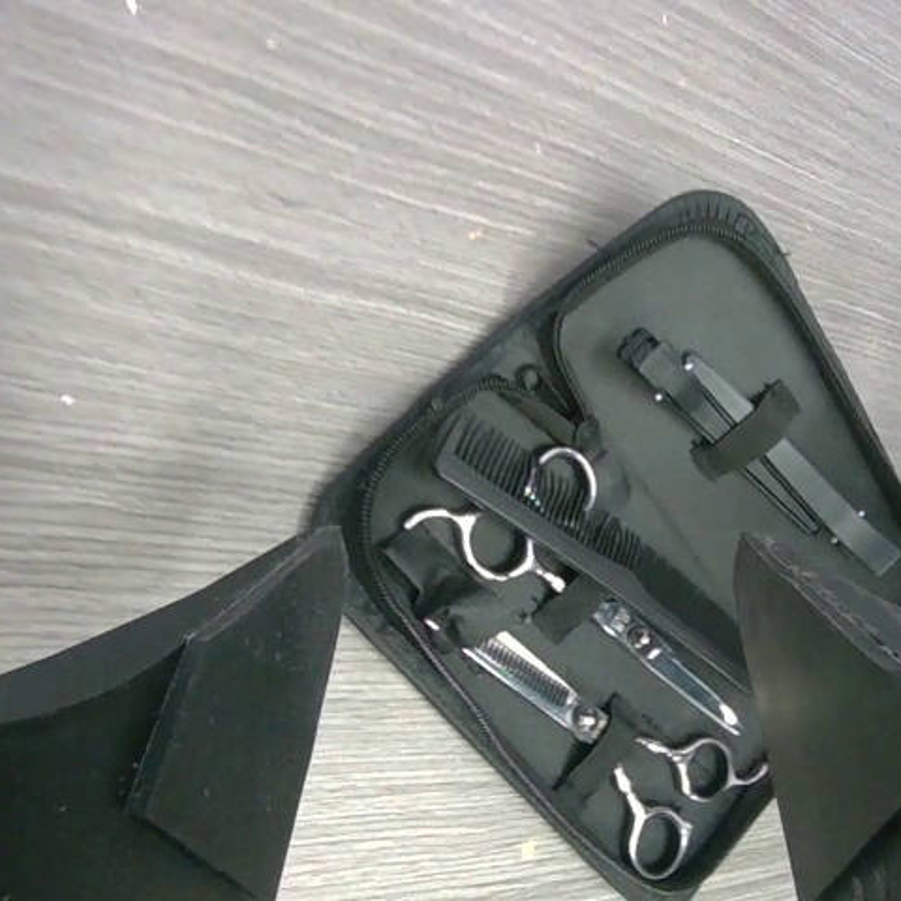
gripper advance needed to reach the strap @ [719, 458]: 106 millimetres
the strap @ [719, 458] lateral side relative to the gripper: right
